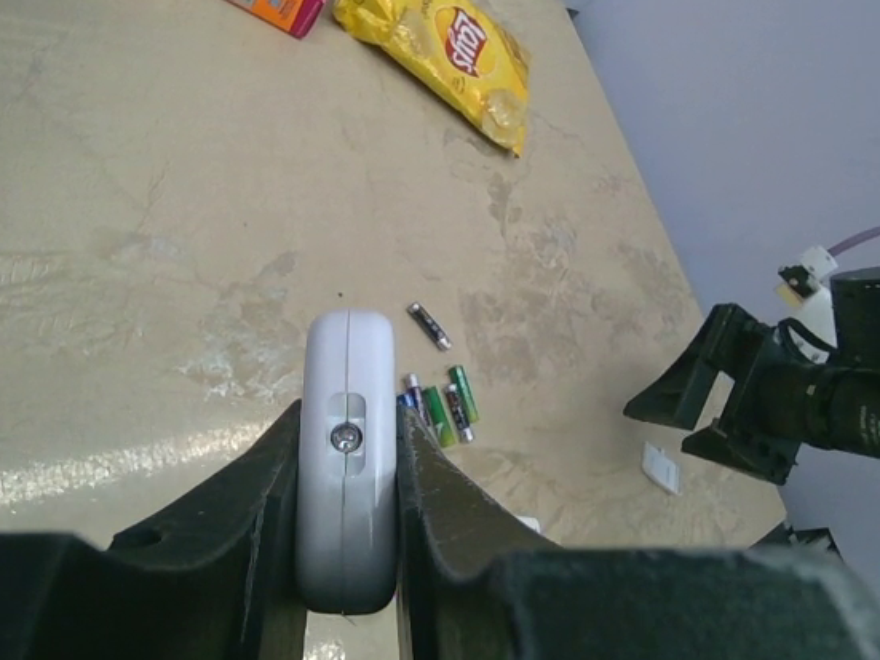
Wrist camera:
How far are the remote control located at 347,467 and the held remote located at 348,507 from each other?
Around 0.6 cm
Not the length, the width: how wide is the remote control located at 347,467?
Around 1.6 cm
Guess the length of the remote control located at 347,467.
Around 5.2 cm
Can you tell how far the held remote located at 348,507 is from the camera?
Around 10.0 cm
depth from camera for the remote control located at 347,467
Around 10.2 cm
